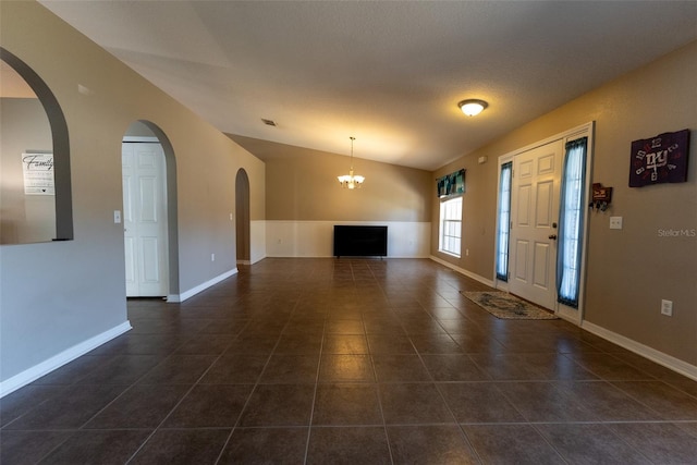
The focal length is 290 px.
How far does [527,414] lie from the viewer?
1626 mm

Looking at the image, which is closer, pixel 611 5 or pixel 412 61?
pixel 611 5

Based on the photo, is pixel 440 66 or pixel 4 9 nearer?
pixel 4 9

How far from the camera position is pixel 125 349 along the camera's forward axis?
7.86ft

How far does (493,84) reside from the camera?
2.82m

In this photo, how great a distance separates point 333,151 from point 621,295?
619 cm

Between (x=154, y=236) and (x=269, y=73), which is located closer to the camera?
(x=269, y=73)

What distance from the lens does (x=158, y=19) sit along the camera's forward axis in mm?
2211

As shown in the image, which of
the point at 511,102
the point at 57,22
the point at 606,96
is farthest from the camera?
the point at 511,102

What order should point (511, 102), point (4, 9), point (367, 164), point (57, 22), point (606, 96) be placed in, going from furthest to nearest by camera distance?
1. point (367, 164)
2. point (511, 102)
3. point (606, 96)
4. point (57, 22)
5. point (4, 9)

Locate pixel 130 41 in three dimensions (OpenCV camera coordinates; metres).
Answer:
(-1.87, -1.63, 2.45)

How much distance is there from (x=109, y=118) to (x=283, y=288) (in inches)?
115

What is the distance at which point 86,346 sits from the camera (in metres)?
2.33

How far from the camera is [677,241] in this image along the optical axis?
6.93 feet

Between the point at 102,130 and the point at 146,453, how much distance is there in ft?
8.38

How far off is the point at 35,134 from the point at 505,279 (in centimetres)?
604

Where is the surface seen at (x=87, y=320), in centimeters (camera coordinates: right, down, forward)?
(-215, 73, 236)

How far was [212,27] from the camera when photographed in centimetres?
228

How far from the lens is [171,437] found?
1.43m

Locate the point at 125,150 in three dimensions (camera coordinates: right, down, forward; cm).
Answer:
(-276, -101, 355)

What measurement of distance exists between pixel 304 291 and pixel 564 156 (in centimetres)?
369

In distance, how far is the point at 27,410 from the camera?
162 cm

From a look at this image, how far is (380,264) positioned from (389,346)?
450cm
